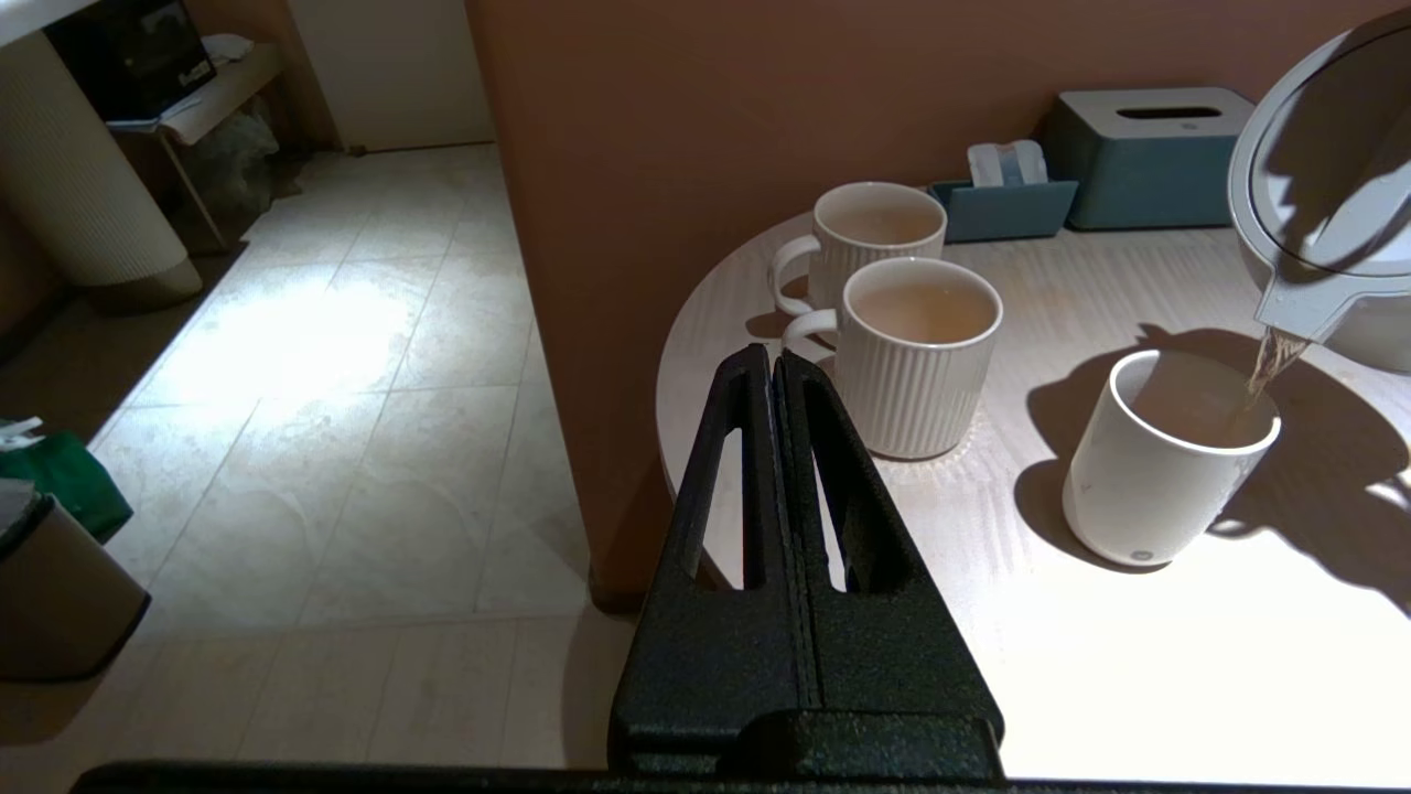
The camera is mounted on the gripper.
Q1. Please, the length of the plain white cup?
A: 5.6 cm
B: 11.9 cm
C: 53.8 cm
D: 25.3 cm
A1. B

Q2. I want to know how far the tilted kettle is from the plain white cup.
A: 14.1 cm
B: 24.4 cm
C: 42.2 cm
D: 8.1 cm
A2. A

